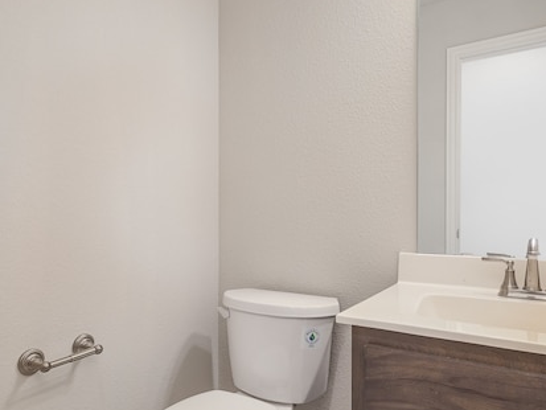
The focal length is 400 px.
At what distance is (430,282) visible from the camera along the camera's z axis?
1300mm

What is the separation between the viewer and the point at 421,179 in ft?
4.46

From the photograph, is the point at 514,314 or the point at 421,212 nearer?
the point at 514,314

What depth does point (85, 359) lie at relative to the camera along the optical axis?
1.24m

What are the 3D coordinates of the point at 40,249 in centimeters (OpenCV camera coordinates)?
(-68, 13, 113)

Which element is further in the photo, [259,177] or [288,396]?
[259,177]

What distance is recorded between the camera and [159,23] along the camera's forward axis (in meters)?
1.54

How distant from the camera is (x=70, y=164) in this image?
1.22 m

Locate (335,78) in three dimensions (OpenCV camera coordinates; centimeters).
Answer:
(23, -47, 151)

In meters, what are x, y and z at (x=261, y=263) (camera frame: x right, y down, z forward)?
(-0.05, 0.25, 1.67)

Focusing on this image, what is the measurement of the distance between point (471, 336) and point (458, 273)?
1.74ft

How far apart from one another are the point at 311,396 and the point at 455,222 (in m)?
0.77

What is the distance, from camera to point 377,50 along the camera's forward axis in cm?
144

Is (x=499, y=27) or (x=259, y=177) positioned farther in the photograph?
(x=259, y=177)

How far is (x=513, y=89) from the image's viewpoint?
1.27m

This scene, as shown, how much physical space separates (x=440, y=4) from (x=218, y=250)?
1.26m

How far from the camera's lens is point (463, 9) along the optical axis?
4.47 feet

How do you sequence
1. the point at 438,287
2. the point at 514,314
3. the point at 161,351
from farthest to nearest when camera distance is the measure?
the point at 161,351 → the point at 438,287 → the point at 514,314

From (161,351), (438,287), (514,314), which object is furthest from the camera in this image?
(161,351)

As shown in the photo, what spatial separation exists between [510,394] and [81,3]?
153 centimetres

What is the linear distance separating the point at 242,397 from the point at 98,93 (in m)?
1.10

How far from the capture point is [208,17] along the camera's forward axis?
1.78 m

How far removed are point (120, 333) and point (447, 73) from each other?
4.66 feet
